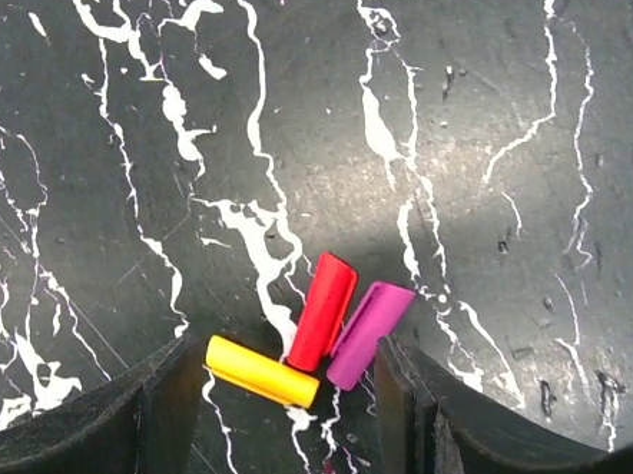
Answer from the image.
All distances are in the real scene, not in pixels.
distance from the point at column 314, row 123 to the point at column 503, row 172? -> Between the point at column 314, row 123 and the point at column 503, row 172, the distance is 0.069 m.
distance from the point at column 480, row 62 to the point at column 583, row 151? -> The straight-line distance between the point at column 480, row 62 and the point at column 583, row 151 is 0.047 m.
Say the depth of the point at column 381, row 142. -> The depth at the point at column 381, row 142 is 0.203 m.
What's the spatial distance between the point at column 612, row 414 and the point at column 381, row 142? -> The estimated distance from the point at column 381, row 142 to the point at column 612, row 414 is 0.127 m.
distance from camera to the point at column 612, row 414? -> The point at column 612, row 414 sits 0.194 m from the camera.
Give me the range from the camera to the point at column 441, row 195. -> The camera's distance to the point at column 441, row 195 comes out to 0.200 m.
